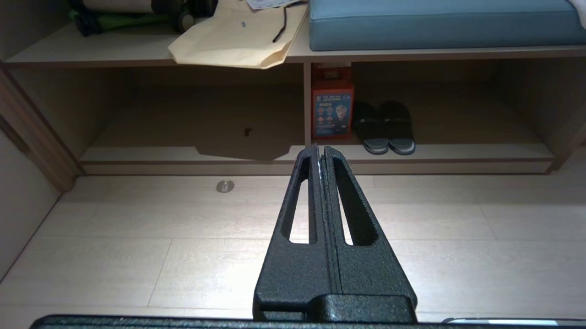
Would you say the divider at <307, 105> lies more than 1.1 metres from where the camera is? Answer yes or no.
No.
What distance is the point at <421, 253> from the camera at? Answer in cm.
Around 79.4 centimetres.
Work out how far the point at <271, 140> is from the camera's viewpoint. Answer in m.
Around 1.038 metres.
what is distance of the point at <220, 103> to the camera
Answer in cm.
Around 121.2 centimetres.
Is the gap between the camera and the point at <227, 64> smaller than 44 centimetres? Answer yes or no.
No.
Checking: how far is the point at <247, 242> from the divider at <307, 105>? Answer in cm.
Around 41.9 centimetres.
